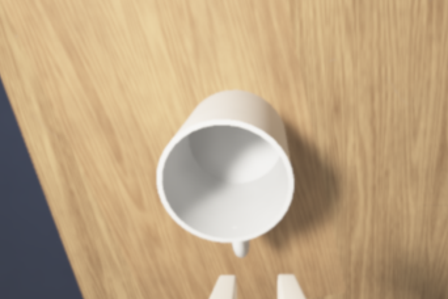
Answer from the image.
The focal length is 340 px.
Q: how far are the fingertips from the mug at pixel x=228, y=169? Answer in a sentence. I'd put it at 19.3 centimetres.
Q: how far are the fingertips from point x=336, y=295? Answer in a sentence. I'd put it at 28.3 centimetres.
